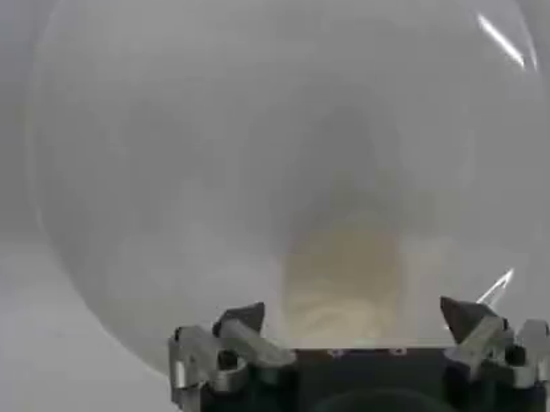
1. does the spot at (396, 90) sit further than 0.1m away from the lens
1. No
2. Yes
2
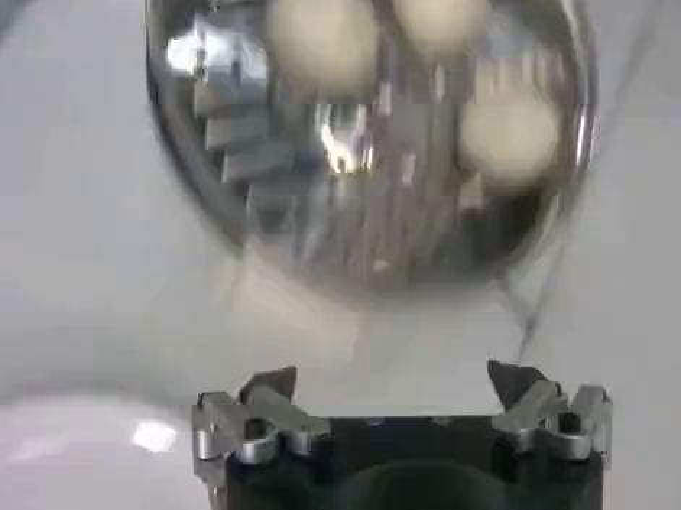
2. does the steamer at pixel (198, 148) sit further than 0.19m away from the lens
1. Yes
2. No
1
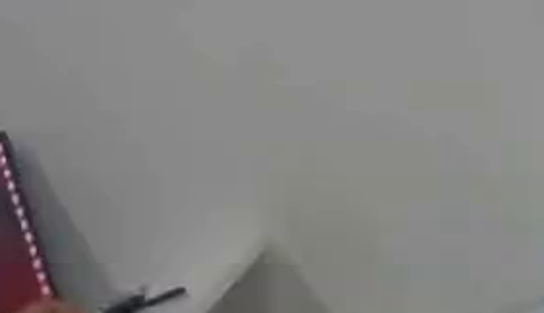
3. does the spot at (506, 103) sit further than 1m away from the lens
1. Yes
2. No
2
